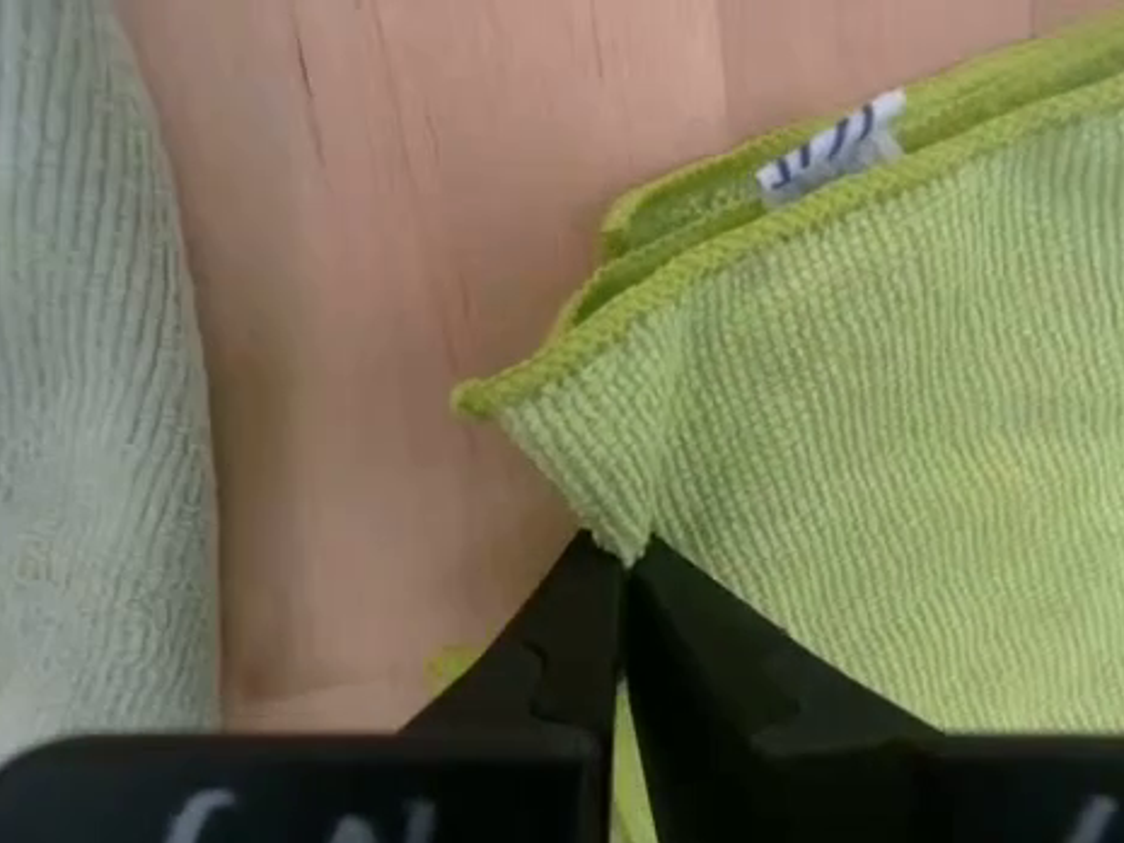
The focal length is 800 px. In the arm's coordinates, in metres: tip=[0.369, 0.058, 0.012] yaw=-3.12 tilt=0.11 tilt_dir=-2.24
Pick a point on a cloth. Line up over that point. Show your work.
Cloth: at (3, 535)
Spot straight below the gripper: (628, 545)
Gap right in the image: about -0.088 m
Gap up in the image: about 0.004 m
Image right, in the arm's axes = (cos(yaw), sin(yaw)) = (cos(-3.12), sin(-3.12)) = (-1.000, -0.022)
Image up, in the arm's axes = (-sin(yaw), cos(yaw)) = (0.022, -1.000)
Move = gap right * image right + gap up * image up = -0.088 * (-1.000, -0.022) + 0.004 * (0.022, -1.000) = (0.088, -0.002) m
New position = tip + move = (0.369, 0.058) + (0.088, -0.002) = (0.457, 0.056) m
Distance to move = sqrt(0.088^2 + (-0.002)^2) = 0.088 m
Lined up already (within 0.02 m)? 0.088 >= 0.02, so no
